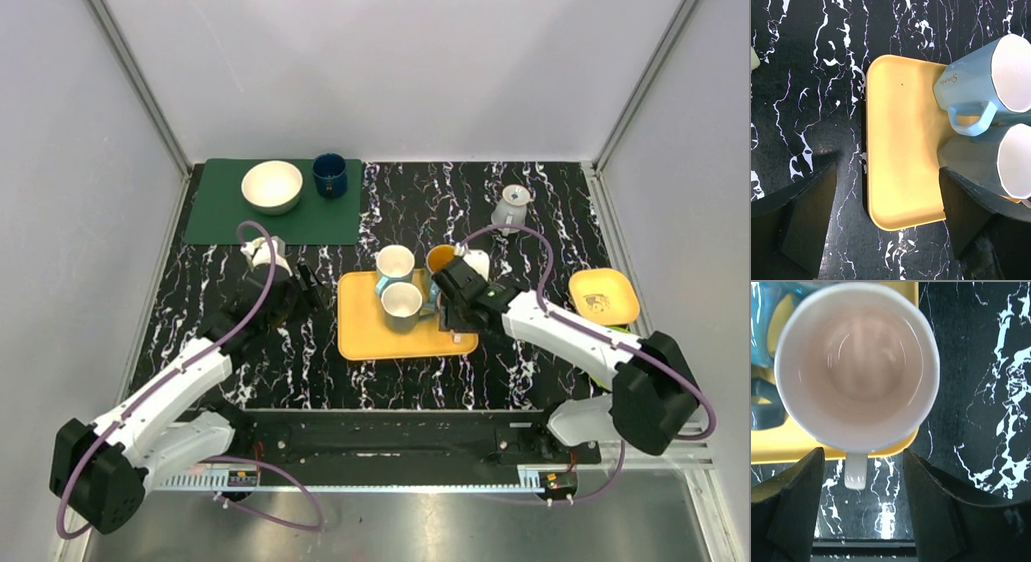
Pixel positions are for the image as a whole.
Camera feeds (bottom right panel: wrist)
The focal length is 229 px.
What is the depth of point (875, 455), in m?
0.220
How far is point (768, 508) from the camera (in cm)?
6.3
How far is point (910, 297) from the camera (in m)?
0.181
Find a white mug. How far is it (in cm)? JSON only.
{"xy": [857, 364], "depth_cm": 19.7}
